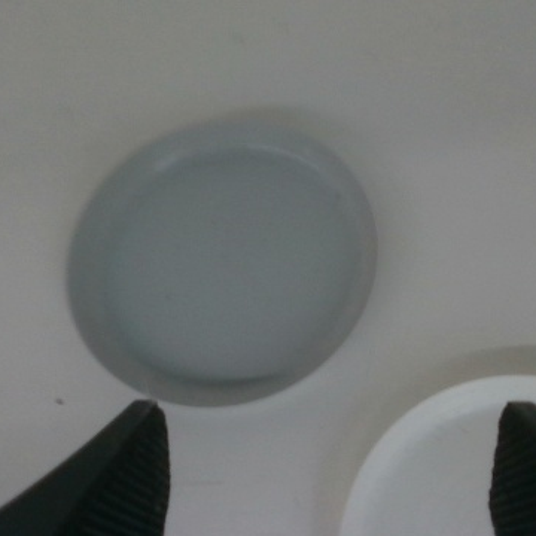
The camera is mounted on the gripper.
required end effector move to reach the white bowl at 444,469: 0.073 m right, 0.158 m down, 0.204 m forward
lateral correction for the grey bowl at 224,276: left
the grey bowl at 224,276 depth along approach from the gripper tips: 0.287 m
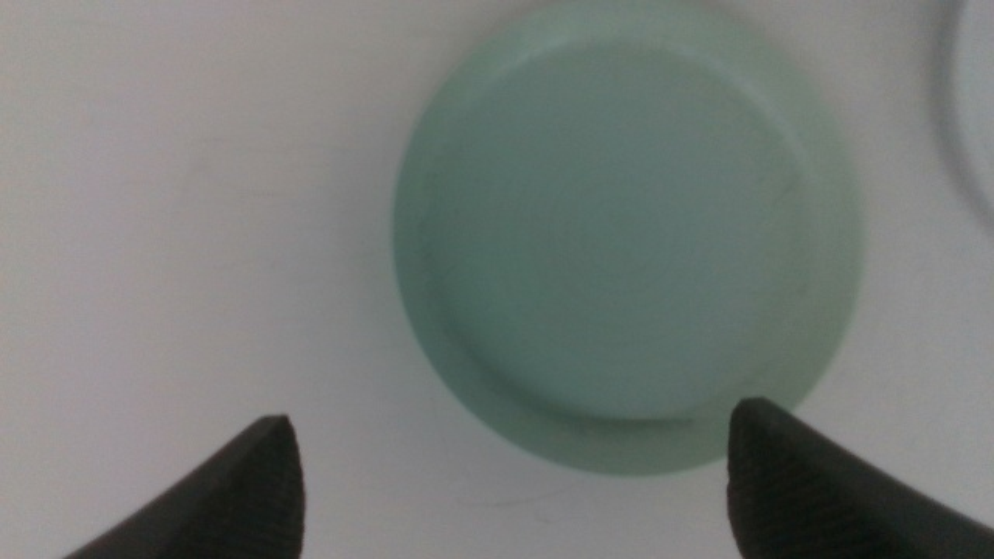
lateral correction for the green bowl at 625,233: right
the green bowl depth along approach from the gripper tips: 0.166 m
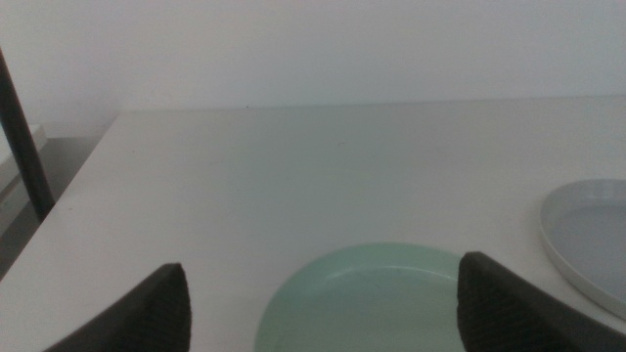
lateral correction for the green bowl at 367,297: right
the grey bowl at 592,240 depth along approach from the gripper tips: 0.222 m
